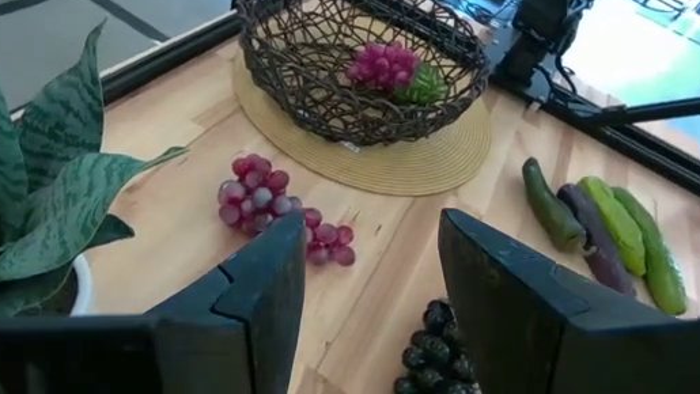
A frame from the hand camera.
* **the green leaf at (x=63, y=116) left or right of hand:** left
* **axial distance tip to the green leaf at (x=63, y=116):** 11.5 cm
